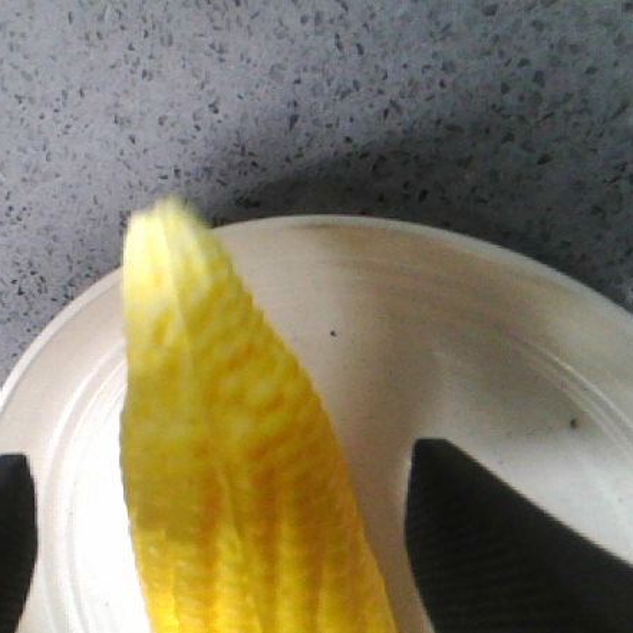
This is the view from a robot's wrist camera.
- Would shoving the white plate at (467,316) leftward bring it closer to the middle of the picture? Answer in JSON.
- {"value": "yes"}
- To slide the white plate at (467,316) away from the centre of the photo, which side of it should you push on, left or right? Answer in JSON.
- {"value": "left"}
